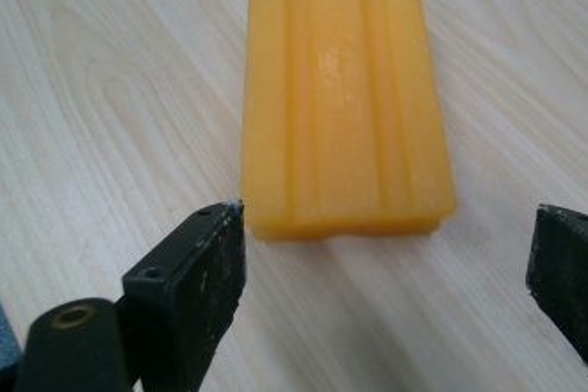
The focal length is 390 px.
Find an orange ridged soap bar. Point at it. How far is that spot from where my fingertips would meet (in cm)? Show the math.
Where the fingertips would meet: at (379, 216), depth ≈ 11.2 cm
Orange ridged soap bar: at (348, 168), depth ≈ 13.2 cm
Ahead = object depth − fingertip depth = 13.2 − 11.2 = 2.0 cm
Right of the fingertips ≈ -0.9 cm
Down from the fingertips ≈ -1.5 cm
Straight-line distance = √(ahead² + right² + down²) = √(2.0² + (-0.9)² + (-1.5)²) = 2.7 cm
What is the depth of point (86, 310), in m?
0.061
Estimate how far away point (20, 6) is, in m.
0.184
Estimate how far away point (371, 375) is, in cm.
13.8
